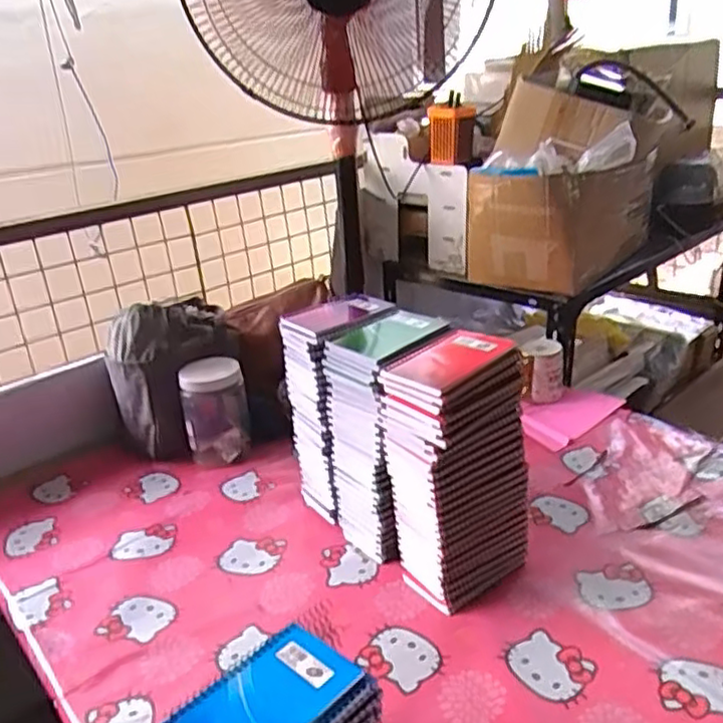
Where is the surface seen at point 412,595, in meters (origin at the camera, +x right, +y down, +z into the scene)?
(0.059, 0.273, 0.781)

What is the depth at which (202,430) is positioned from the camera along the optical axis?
1082 mm

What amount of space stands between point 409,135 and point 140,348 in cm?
73.7

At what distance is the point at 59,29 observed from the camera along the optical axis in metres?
1.917

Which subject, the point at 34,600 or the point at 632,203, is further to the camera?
the point at 632,203

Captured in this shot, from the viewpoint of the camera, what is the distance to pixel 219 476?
3.469ft

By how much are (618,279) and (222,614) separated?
3.007 ft

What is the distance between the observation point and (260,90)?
96.0cm

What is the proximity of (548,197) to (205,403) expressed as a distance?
66.7 cm

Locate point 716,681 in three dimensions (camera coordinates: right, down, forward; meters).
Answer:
(0.341, 0.307, 0.645)

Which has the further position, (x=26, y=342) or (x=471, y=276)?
(x=471, y=276)

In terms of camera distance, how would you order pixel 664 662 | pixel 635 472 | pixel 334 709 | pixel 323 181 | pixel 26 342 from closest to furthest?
pixel 334 709, pixel 664 662, pixel 635 472, pixel 26 342, pixel 323 181

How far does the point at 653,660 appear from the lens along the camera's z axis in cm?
67.2

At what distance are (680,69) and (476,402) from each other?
125.4cm

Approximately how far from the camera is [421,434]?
67.6cm

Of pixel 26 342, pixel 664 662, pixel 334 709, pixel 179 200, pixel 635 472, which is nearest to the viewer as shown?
pixel 334 709

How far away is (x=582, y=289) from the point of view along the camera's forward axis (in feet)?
3.953

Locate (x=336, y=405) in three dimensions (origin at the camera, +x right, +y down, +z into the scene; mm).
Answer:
(-29, 52, 804)

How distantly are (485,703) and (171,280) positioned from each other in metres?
0.881

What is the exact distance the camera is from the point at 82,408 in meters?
1.114

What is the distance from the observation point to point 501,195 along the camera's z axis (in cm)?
120.9

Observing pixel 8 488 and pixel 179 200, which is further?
pixel 179 200

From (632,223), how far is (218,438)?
909 millimetres
